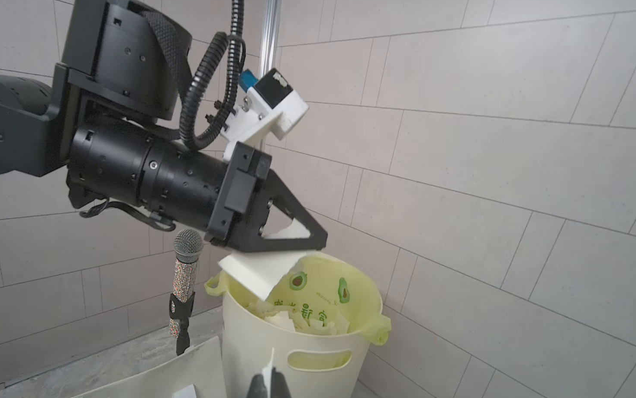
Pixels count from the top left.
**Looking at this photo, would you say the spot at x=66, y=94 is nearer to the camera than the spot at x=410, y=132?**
yes

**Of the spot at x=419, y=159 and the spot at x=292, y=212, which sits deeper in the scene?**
The more distant is the spot at x=419, y=159.

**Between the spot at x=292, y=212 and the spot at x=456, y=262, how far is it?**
~43.8 cm

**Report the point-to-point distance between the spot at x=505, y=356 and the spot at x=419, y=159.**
It comes to 34.7 cm.

